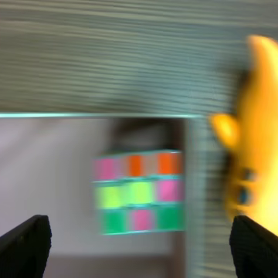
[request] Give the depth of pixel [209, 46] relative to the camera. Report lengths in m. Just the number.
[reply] 0.220
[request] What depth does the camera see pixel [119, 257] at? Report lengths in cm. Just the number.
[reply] 23.1
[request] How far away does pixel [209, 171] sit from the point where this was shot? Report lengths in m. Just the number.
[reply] 0.226
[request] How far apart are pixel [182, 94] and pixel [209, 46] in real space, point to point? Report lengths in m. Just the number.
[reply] 0.048
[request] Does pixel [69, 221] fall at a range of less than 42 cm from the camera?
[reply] Yes.
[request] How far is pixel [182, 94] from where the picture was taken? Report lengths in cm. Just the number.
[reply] 22.2
